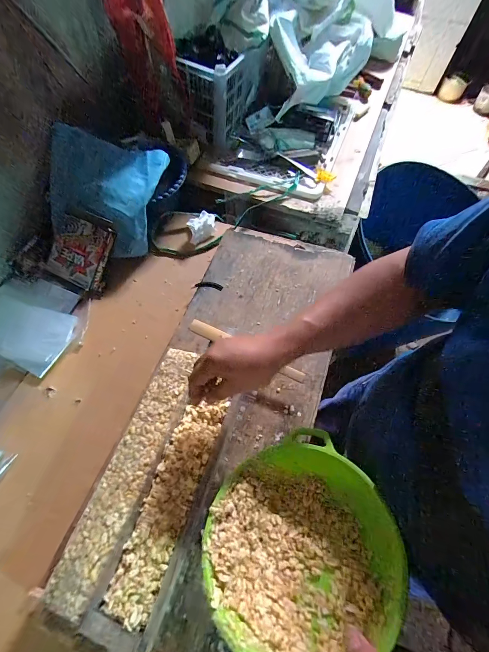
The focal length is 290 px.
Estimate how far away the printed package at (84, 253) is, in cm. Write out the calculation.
Endpoints: (97, 216), (74, 285)
Actual size: about 15.8 cm
Apparent size = sqrt((97 - 74)^2 + (285 - 216)^2) = 73 px
Depth = focal length * actual size / apparent size = 290 * 15.8 / 73 = 62.8 cm
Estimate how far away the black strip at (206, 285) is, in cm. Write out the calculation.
Endpoints: (195, 284), (223, 287)
Actual size: about 6.1 cm
Apparent size = sqrt((223 - 195)^2 + (287 - 284)^2) = 28 px
Depth = focal length * actual size / apparent size = 290 * 6.1 / 28 = 63.2 cm
